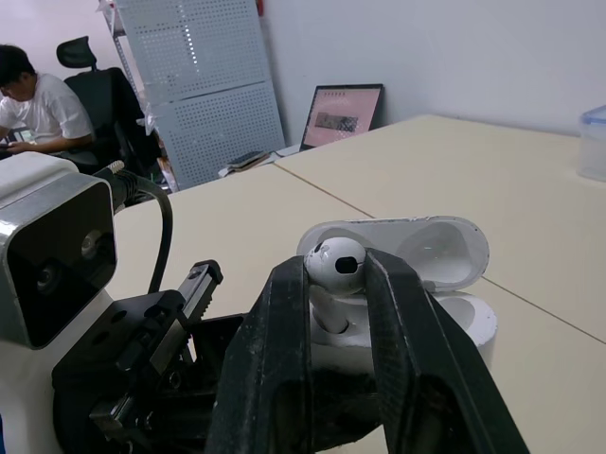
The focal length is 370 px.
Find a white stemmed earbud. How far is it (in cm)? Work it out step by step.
Position in the image: (335, 262)
Edge pixels: (334, 237), (334, 332)
Size in the image = 332 - 237 = 95 px
Real size ≈ 2.5 cm
Depth = focal length · real size / size in the image = 370 · 2.5 / 95 = 9.7 cm
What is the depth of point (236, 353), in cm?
6.4
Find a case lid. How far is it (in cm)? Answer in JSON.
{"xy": [445, 248], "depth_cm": 10.1}
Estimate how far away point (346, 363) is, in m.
0.095
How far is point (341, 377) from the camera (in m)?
0.096
